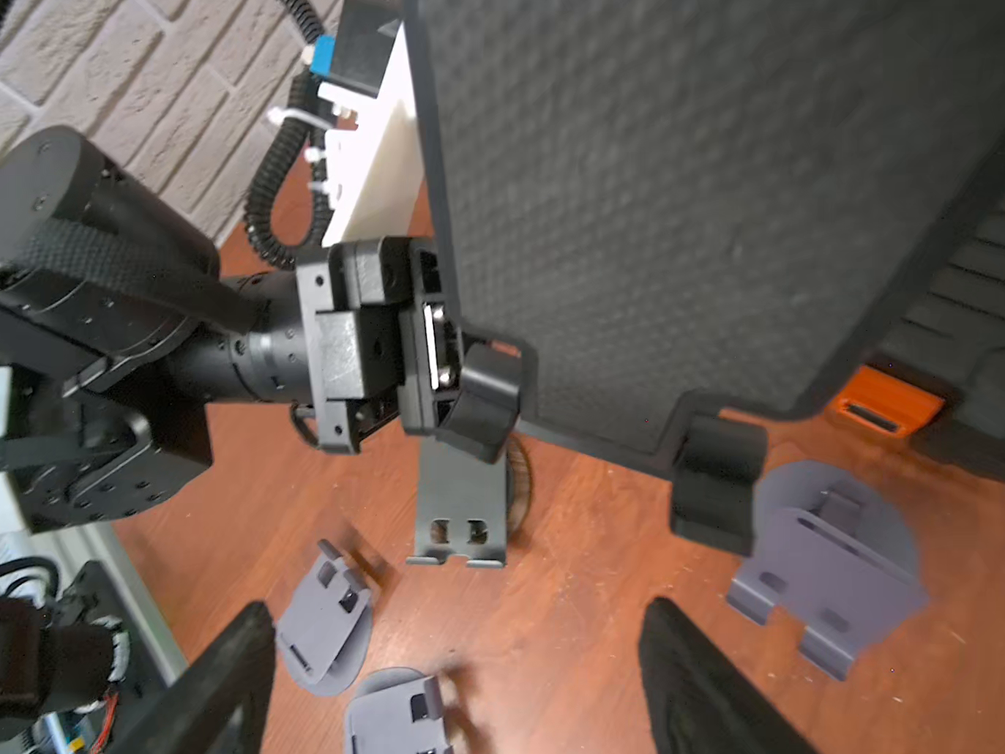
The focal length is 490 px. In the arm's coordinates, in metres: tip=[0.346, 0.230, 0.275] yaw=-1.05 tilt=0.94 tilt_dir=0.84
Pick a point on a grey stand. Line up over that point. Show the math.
Grey stand: at (833, 562)
Going straight down, the gripper lands at: (625, 598)
Offset right in the image ≈ 0.103 m
Offset up in the image ≈ 0.017 m
Image right, in the arm's axes = (cos(yaw), sin(yaw)) = (cos(-1.05), sin(-1.05)) = (0.498, -0.867)
Image up, in the arm's axes = (-sin(yaw), cos(yaw)) = (0.867, 0.498)
Move = offset right × image right + offset up × image up = 0.103 × (0.498, -0.867) + 0.017 × (0.867, 0.498) = (0.066, -0.081) m
New position = tip + move = (0.346, 0.230) + (0.066, -0.081) = (0.412, 0.149) m
Length of the move = √(0.066² + (-0.081)²) = 0.104 m
Lined up before the move (within 0.02 m)? 0.104 ≥ 0.02, so no
